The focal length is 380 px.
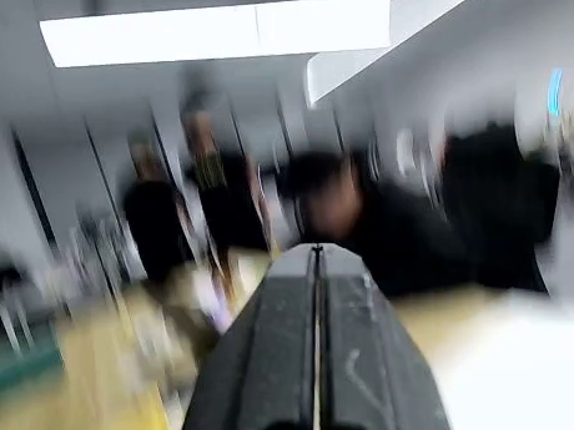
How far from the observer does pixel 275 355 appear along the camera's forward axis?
2.44 inches

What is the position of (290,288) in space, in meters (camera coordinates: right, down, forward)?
(0.001, 0.015, 0.074)

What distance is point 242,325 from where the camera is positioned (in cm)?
6.8

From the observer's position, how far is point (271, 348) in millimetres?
63

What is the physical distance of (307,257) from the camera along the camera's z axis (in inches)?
3.45

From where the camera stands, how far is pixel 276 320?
0.067m

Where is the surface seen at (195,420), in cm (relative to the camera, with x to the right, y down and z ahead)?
(-1.4, 3.2, 5.9)

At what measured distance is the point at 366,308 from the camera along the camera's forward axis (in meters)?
0.067

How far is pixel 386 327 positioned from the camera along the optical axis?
65mm

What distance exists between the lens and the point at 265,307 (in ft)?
0.228

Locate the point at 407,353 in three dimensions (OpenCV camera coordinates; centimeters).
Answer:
(2.0, 2.3, 6.2)

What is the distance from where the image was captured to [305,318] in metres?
0.067
